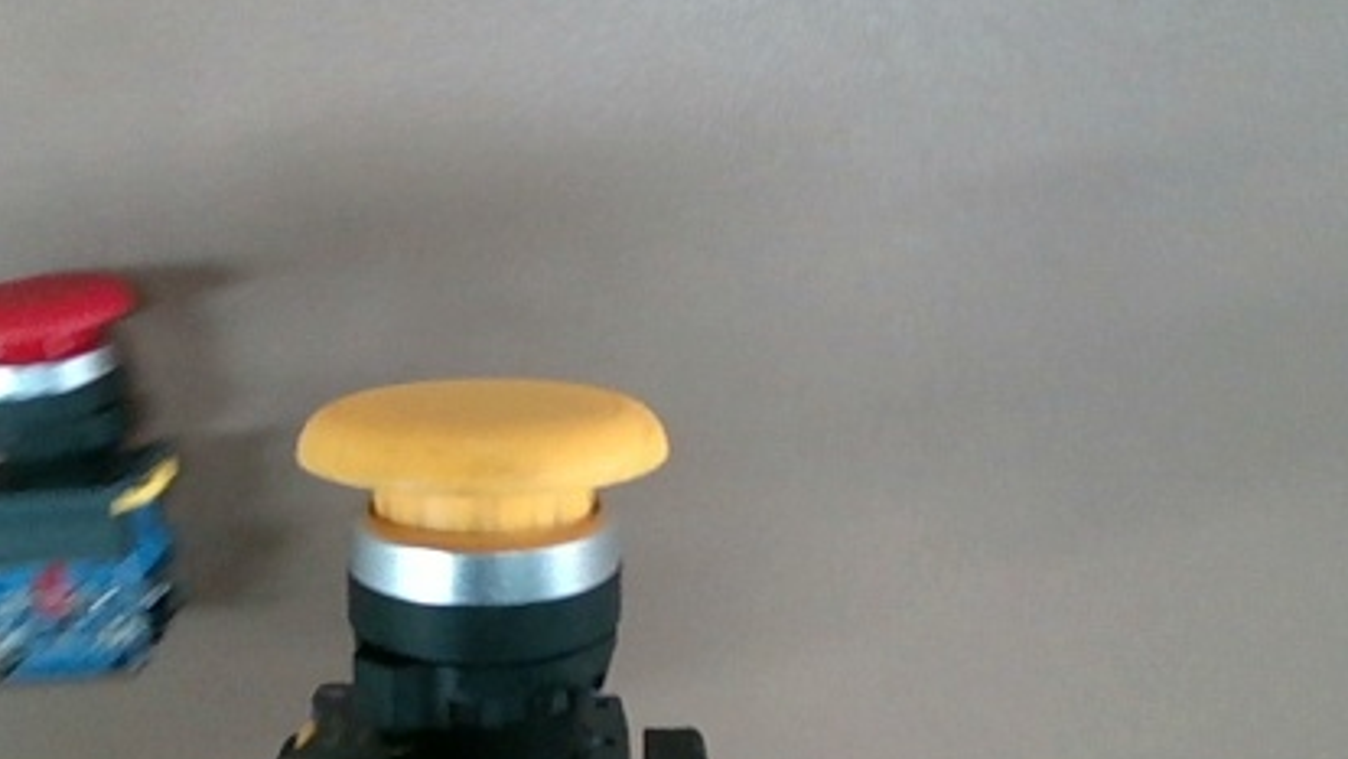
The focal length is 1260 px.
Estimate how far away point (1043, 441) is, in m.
0.270
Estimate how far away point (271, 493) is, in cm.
27.5
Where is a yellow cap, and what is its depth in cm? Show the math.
Location: (506, 460)
Edges: (301, 460), (662, 460)
Apparent size = 662 - 301 = 361 px
True size ≈ 3.9 cm
Depth = focal length · true size / apparent size = 1260 · 3.9 / 361 = 13.6 cm
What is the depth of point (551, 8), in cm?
25.2
